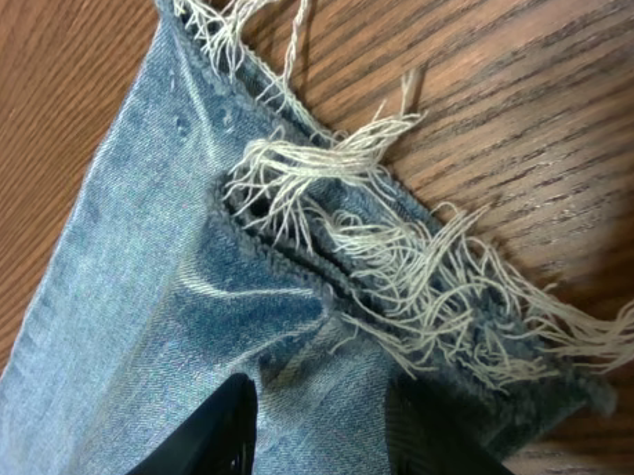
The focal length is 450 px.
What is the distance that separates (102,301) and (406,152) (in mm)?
118

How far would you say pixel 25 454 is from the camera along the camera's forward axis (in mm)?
219

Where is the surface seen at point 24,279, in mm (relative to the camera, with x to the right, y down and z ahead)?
(-128, 18, 196)

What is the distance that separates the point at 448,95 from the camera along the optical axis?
0.276 ft

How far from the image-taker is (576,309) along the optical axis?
0.079 meters

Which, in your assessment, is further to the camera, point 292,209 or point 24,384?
point 24,384

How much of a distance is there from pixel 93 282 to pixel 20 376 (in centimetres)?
8.9

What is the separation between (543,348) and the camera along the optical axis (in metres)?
0.082

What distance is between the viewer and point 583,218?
0.076 m

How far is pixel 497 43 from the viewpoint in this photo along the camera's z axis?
7.8cm

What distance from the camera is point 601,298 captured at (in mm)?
77

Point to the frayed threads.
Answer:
(435, 286)

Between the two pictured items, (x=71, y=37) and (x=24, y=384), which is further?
(x=24, y=384)

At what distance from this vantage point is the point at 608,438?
0.081 metres

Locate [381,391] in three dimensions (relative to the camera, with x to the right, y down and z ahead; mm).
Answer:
(14, 33, 96)

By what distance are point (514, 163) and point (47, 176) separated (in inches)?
6.43

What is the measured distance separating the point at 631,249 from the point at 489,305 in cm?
2.5

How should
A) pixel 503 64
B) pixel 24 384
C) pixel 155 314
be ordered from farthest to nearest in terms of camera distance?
1. pixel 24 384
2. pixel 155 314
3. pixel 503 64
